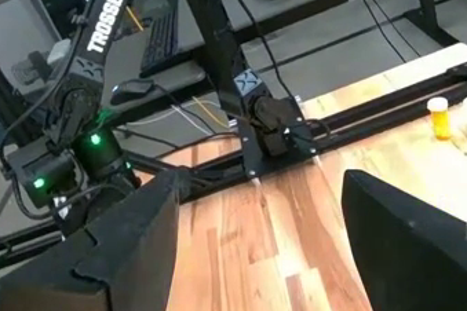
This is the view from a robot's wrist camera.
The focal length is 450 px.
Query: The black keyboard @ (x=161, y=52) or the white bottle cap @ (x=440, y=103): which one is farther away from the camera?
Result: black keyboard
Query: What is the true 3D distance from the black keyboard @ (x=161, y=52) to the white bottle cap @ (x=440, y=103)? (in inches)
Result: 30.8
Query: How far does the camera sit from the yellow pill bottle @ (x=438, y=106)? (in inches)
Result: 25.7
